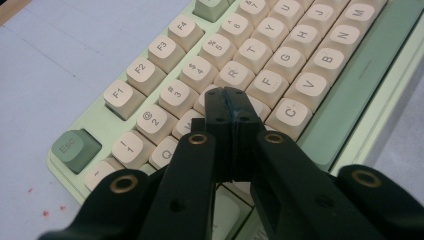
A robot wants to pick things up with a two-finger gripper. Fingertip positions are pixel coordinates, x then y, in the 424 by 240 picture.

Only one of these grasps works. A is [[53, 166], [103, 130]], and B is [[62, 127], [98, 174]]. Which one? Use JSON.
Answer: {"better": "A", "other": "blocked"}

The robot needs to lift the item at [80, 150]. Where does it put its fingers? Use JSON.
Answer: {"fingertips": [[55, 173], [101, 127]]}

